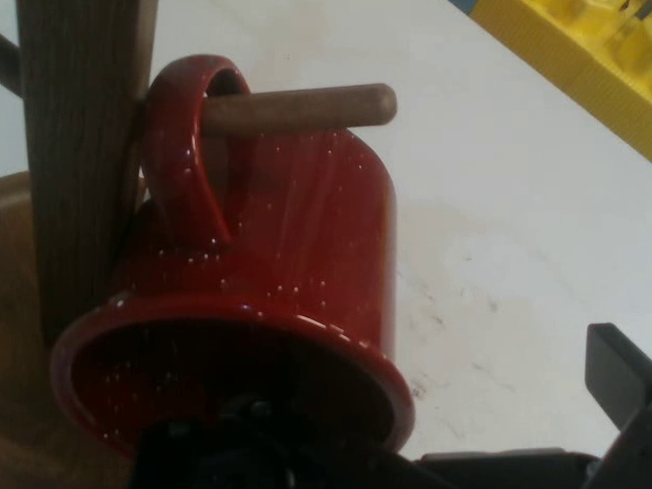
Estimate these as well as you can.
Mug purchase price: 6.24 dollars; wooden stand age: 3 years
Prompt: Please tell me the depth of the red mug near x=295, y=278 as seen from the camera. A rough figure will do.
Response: Estimated at 154 mm.

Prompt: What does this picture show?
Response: A shiny red mug hangs by its handle from a wooden peg above a pale surface, with dark gripper parts at the bottom and a yellow object in the top right corner.

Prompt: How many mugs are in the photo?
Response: One mug

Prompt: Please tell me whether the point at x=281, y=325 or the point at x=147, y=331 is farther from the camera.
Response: I'd go with the point at x=147, y=331.

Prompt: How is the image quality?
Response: Rather dim and slightly soft

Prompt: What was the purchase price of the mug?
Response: 6.24 dollars

